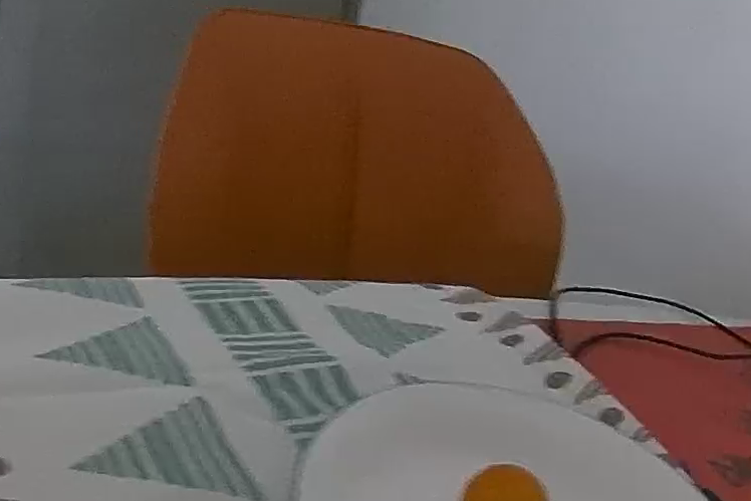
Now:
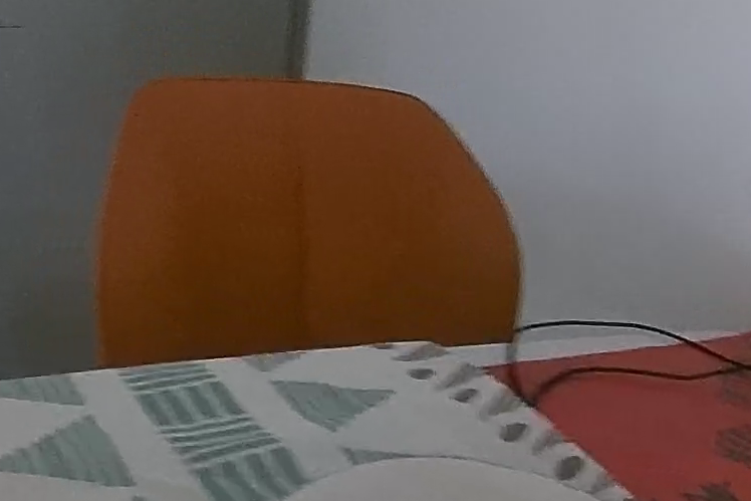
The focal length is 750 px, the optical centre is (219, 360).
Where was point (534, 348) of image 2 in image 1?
[575, 309]
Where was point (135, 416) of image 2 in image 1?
[194, 321]
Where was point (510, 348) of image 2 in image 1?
[552, 306]
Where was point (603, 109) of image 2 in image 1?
[655, 93]
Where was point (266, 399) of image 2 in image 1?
[321, 320]
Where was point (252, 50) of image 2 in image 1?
out of view
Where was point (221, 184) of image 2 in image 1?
[281, 116]
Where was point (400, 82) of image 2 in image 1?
[453, 45]
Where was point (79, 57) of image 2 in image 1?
out of view
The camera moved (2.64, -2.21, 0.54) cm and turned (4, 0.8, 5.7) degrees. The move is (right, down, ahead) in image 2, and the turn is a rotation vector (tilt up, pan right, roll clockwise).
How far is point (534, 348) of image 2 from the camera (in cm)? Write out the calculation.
Same point in image 1: (575, 309)
Lens distortion: too large to triangulate
Estimated depth ≈ 57.4 cm
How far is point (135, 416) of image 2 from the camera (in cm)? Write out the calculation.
Same point in image 1: (194, 321)
Lens distortion: small
With the camera's turn undone = (194, 321) rotated by (-4, -0.8, -5.7) degrees = (182, 376)
Parallax in x = 182 - 135 = 47 px
Pixels from centre = 182 - 219 = -37 px
Depth = (focal length · move right - pixels from centre · move ahead) / parallax = (750 · 2.64 - (-37) · 0.54) / 47 = (1980 - (-19.98)) / 47 = 1999.98 / 47 = 42.6 cm
